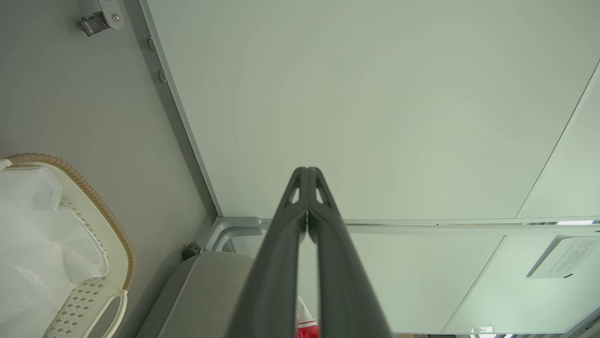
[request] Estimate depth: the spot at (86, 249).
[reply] 16.0 inches
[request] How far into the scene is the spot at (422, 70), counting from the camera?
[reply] 24.2 inches
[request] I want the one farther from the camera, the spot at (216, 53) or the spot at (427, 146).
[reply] The spot at (427, 146)
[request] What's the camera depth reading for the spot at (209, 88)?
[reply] 27.1 inches
